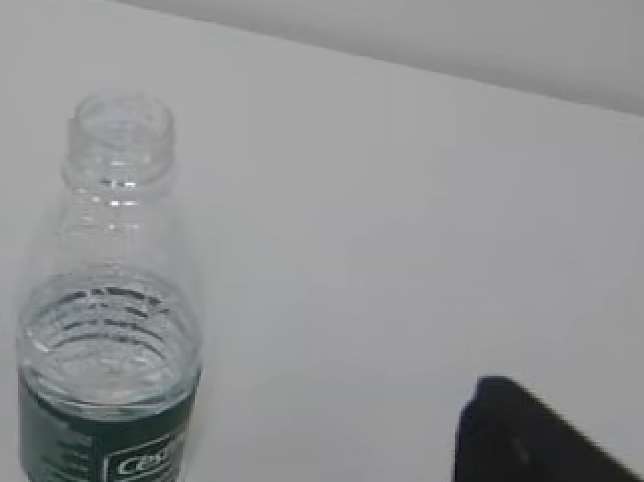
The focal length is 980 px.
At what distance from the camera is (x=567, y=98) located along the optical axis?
0.65 m

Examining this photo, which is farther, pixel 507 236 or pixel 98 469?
pixel 507 236

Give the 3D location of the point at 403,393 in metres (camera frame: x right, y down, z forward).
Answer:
(0.034, 0.065, 0.429)

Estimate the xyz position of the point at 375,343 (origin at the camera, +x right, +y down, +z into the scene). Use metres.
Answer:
(0.024, 0.046, 0.447)

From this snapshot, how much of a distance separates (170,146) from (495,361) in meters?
0.23

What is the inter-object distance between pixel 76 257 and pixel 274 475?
0.15 meters

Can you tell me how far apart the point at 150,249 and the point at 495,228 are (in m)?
0.28

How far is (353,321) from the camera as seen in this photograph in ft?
1.49

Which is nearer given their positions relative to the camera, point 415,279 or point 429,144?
point 415,279

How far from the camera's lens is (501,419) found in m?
0.11

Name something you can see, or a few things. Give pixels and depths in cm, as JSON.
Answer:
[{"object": "bottle", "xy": [108, 345], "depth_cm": 29.1}]

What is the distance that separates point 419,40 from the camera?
0.63 meters

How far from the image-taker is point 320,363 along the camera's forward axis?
17.02 inches

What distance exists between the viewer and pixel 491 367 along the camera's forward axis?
0.45 m

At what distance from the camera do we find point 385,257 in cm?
48.9

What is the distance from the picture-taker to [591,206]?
547mm

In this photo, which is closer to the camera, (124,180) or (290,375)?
(124,180)

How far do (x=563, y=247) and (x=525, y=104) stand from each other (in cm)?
12.6
